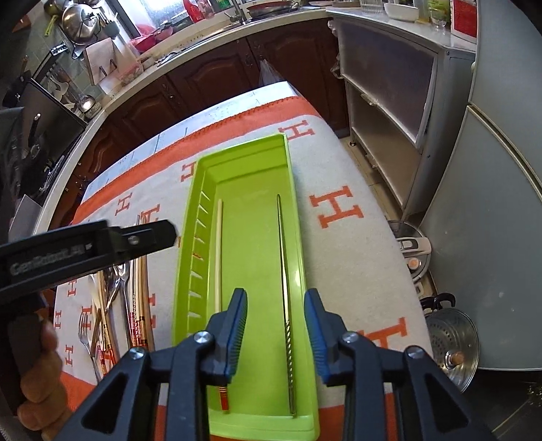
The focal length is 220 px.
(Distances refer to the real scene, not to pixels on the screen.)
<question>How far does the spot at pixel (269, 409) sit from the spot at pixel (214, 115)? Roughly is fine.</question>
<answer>0.51 meters</answer>
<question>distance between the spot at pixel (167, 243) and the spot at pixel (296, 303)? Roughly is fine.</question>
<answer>0.12 meters</answer>
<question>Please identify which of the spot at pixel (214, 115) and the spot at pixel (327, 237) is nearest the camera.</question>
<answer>the spot at pixel (327, 237)</answer>
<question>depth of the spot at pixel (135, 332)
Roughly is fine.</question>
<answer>0.22 meters</answer>
